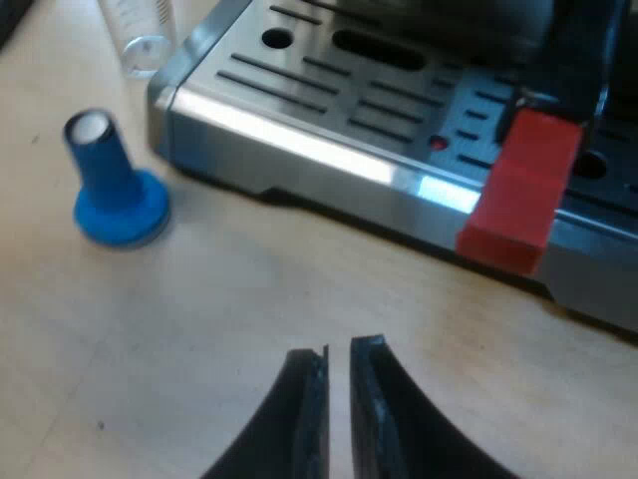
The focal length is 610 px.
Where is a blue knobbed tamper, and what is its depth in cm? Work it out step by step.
Pixel: (110, 190)
Edge pixels: (109, 114), (126, 244)
Size in pixels = √((126 − 109)² + (244 − 114)²) = 131 px
Actual size ≈ 7.2 cm
Depth = focal length × actual size / size in pixels = 610 × 7.2 / 131 = 33.5 cm
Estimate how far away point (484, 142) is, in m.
0.315
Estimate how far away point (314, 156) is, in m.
0.312
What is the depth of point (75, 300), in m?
0.323
